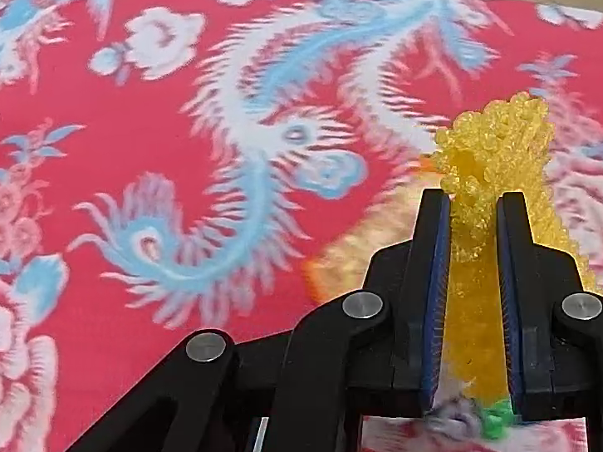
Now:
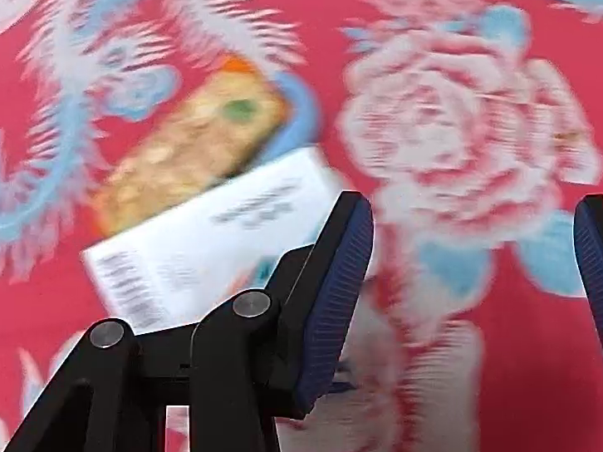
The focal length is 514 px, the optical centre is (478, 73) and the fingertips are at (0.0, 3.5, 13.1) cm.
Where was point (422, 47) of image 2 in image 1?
[566, 167]
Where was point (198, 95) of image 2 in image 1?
[400, 187]
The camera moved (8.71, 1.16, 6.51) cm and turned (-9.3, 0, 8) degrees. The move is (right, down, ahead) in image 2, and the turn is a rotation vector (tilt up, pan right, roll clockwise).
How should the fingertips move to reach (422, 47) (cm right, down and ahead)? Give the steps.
Match in image 1: (566, 167)
Lens distortion: small
Corrected for the turn = (566, 167) rotated by (9.3, 0, -8) degrees = (571, 70)
Parallax in x = 571 - 422 = 149 px
Pixels from centre = 571 - 478 = 93 px
Depth = (focal length · move right - pixels from centre · move ahead) / parallax = (514 · 8.71 - 93 · 6.51) / 149 = (4476.94 - 605.43) / 149 = 3871.51 / 149 = 26.0 cm
Right of the camera = (x - centre x) · depth / focal length = (422 - 478) · 26.0 / 514 = -2.8 cm
Down from the camera = (y - centre y) · depth / focal length = (47 - 73) · 26.0 / 514 = -1.3 cm
Offset = (right, down, depth) - fingertips = (-2.8, -1.3, 26.0) - (0.0, 3.5, 13.1) = (-2.8, -4.8, 12.9) cm
Between the fingers? no
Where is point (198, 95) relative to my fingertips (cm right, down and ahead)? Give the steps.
Match in image 1: (400, 187)
Lens distortion: too large to triangulate
Depth by eye ≈ 18.9 cm
Right of the camera ≈ -11.5 cm
Down from the camera ≈ 0.9 cm
Offset = (right, down, depth) - fingertips = (-11.5, 0.9, 18.9) - (0.0, 3.5, 13.1) = (-11.5, -2.6, 5.8) cm
Between the fingers? no
